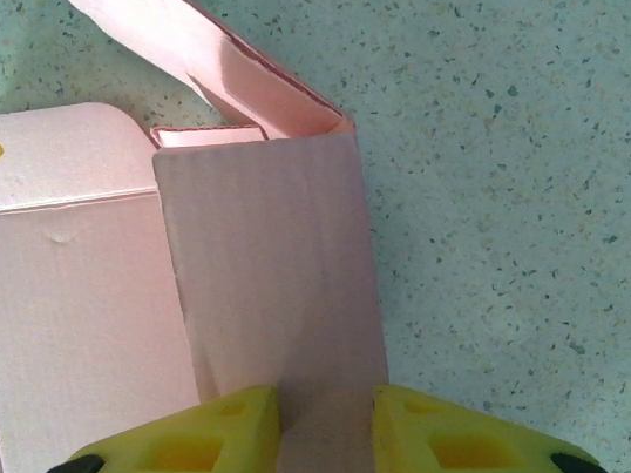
Q: How far away from the viewer does pixel (174,96) sit?
A: As far as I can tell, pixel (174,96) is 0.186 m from the camera.
Q: Less than 0.08 m between the lens and pixel (527,17)? True or false?
A: False.
Q: camera to pixel (170,409) distance pls
A: Pixel (170,409) is at a depth of 0.198 m.
Q: How far into the scene is pixel (80,7), counting from the camera?
A: Seen from the camera, pixel (80,7) lies at a depth of 0.175 m.
